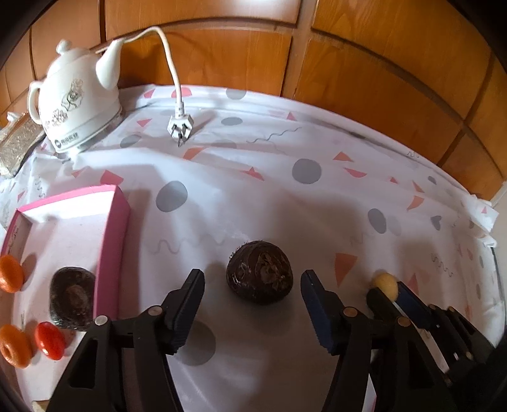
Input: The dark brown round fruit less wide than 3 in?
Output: yes
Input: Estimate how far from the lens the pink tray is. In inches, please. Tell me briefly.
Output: About 4.4 in.
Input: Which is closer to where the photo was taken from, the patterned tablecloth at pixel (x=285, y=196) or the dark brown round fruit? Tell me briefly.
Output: It's the dark brown round fruit.
